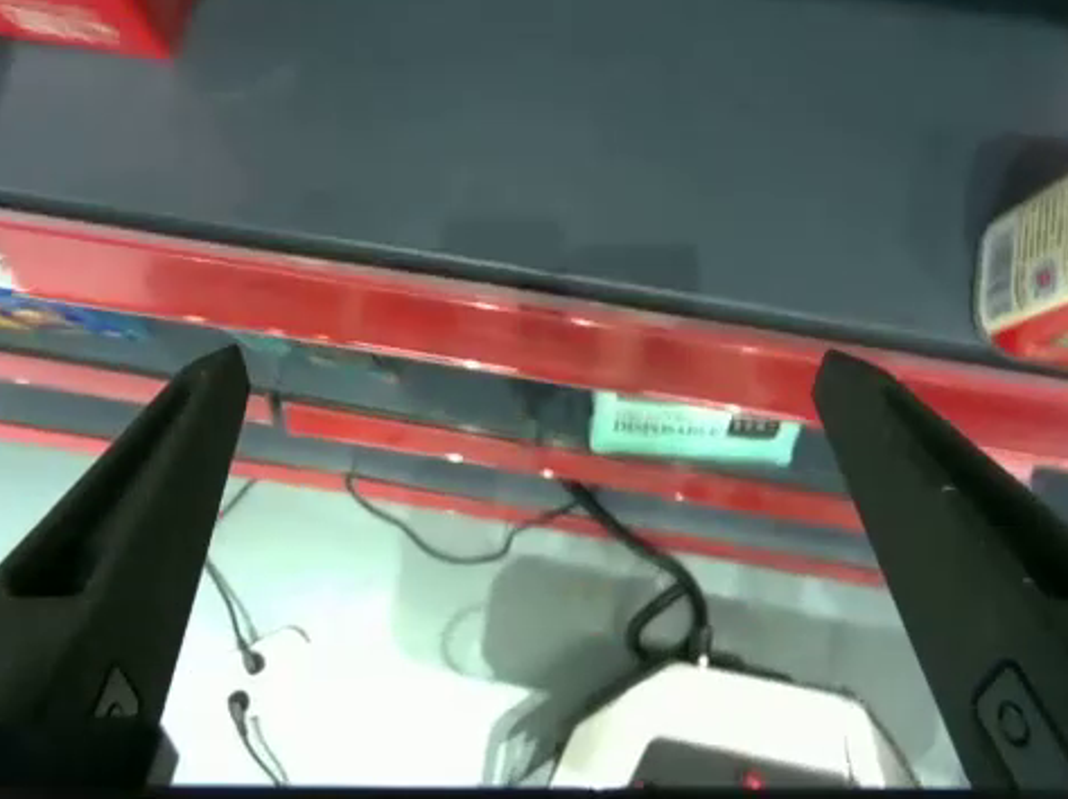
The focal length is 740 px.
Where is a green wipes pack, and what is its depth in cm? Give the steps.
Position in the image: (640, 427)
Opposite edges: (590, 422), (797, 437)
Apparent size = sqrt((797 - 590)^2 + (437 - 422)^2) = 208 px
True size ≈ 17.9 cm
Distance from the camera = focal length * true size / apparent size = 740 * 17.9 / 208 = 63.7 cm
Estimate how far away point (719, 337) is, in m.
0.256
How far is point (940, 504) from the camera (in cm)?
8.9
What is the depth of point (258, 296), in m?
0.277
